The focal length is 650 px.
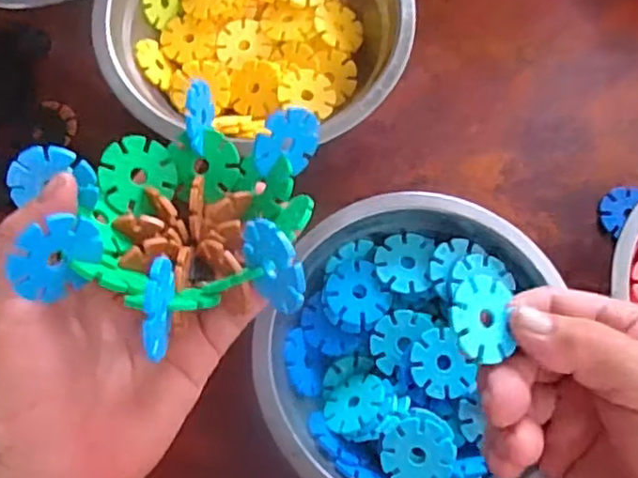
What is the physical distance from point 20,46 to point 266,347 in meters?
0.237

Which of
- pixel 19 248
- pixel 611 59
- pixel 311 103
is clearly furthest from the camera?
pixel 611 59

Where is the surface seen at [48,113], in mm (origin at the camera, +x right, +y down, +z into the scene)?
(-154, -72, 367)

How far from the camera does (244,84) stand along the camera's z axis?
1.183ft

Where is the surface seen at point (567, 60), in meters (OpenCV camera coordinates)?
(0.149, -0.108, 0.390)

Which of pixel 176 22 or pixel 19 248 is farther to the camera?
pixel 176 22

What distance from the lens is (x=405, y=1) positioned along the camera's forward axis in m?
0.343

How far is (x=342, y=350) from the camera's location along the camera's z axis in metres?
0.315

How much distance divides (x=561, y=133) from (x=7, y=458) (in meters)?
0.317

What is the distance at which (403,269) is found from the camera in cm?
31.9

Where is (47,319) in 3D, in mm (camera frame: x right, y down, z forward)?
(-94, 27, 225)

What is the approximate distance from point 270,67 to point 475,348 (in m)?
0.198

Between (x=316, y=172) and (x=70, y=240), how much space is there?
166mm

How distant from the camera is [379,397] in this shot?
301 millimetres

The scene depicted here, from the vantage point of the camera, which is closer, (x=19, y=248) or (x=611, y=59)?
(x=19, y=248)

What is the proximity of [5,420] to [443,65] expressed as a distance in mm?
292

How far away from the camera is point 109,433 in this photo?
0.765ft

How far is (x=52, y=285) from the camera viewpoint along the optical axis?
0.723 feet

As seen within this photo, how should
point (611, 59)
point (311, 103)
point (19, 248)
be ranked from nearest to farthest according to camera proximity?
1. point (19, 248)
2. point (311, 103)
3. point (611, 59)

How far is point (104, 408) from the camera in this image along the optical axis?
23.5cm

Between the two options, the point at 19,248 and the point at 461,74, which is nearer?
the point at 19,248

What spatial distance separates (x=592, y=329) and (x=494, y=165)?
0.493 feet

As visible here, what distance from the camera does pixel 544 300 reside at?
26.0cm
